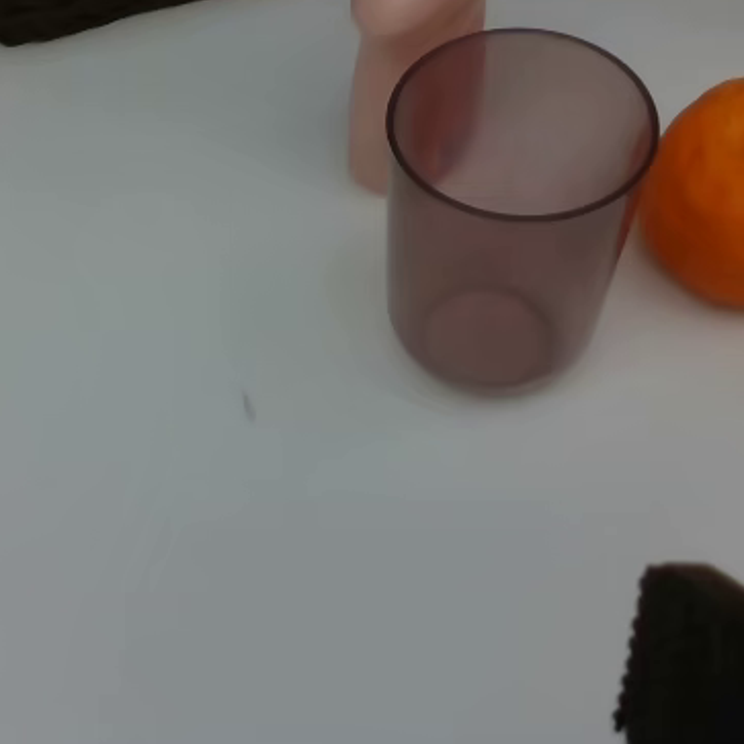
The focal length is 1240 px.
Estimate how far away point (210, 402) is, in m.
0.405
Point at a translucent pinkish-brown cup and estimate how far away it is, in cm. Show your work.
Position in the image: (525, 132)
Edge pixels: (523, 31), (523, 388)
Span in pixels = 388 - 31 = 357 px
Real span ≈ 10.8 cm
Depth = focal length · real span / span in pixels = 1240 · 10.8 / 357 = 37.5 cm
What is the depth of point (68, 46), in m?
0.503
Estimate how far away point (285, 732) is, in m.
0.343
